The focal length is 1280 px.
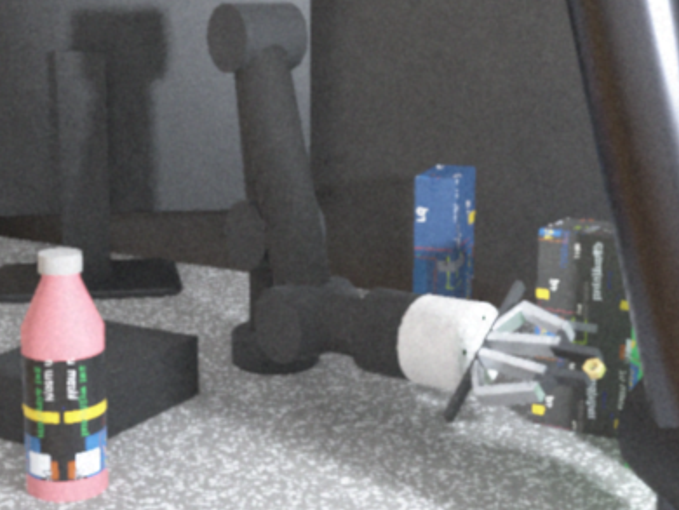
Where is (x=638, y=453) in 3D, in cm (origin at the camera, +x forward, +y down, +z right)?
(76.9, 11.8, 17.8)

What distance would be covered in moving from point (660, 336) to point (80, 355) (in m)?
0.405

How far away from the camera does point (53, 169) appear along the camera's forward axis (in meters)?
1.510

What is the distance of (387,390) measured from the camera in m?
1.165

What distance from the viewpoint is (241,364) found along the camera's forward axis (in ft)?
3.982

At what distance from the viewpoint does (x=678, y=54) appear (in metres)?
0.669

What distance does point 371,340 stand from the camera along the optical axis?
102.4cm

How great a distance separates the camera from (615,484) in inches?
37.66

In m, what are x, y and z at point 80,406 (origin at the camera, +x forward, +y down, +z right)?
(0.909, 0.107, -0.182)

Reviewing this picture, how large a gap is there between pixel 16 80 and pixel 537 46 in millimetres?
598

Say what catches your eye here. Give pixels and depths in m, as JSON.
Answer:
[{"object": "monitor", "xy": [68, 98], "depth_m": 1.470}, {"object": "box", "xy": [444, 232], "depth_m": 1.289}, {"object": "bottle", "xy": [63, 385], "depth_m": 0.900}]

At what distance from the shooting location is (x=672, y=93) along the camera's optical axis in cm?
67.1

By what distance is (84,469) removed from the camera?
91.9 centimetres
